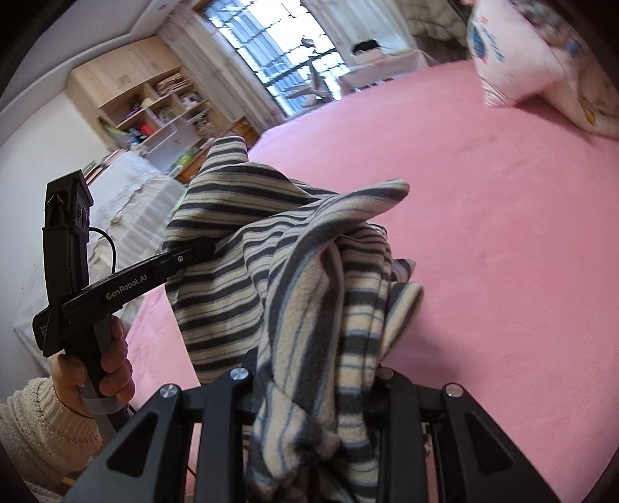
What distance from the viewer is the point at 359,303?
0.09m

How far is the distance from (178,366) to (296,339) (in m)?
0.51

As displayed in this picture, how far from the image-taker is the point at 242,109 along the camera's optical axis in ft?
6.88

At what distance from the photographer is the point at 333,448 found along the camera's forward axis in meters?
0.06

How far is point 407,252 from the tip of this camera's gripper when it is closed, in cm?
25.1

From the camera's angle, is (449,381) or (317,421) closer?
(317,421)

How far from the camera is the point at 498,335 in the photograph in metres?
0.19

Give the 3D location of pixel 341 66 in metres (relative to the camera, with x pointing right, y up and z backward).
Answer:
(0.301, 1.979, -1.724)

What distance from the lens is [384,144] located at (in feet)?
1.84

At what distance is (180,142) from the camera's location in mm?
2032

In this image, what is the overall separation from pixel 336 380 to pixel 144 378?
0.68m

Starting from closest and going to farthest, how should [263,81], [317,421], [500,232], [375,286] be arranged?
[317,421], [375,286], [500,232], [263,81]

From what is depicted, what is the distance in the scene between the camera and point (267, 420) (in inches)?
2.51

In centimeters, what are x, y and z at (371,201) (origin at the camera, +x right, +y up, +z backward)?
(2.6, 2.7, -9.5)

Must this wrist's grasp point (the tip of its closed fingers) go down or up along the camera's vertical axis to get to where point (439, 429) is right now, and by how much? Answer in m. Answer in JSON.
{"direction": "down", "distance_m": 0.020}

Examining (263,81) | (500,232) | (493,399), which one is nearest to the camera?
(493,399)

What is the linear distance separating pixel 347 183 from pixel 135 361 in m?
0.82

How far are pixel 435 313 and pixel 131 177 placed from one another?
1.85 metres

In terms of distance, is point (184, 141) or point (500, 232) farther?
point (184, 141)

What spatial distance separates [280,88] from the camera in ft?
6.81

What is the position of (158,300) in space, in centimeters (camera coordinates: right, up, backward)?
(-53.3, -11.9, -70.5)

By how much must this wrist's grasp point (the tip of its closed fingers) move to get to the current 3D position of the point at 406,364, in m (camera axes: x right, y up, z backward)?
(0.107, -0.076, -0.109)

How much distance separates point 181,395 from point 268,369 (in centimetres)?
3.5

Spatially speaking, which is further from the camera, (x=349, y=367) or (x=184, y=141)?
(x=184, y=141)

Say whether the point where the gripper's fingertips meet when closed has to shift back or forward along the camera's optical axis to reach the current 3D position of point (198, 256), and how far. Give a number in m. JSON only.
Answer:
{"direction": "forward", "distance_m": 0.053}

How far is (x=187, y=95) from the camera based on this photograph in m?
1.86

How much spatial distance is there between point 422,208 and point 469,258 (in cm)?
13.3
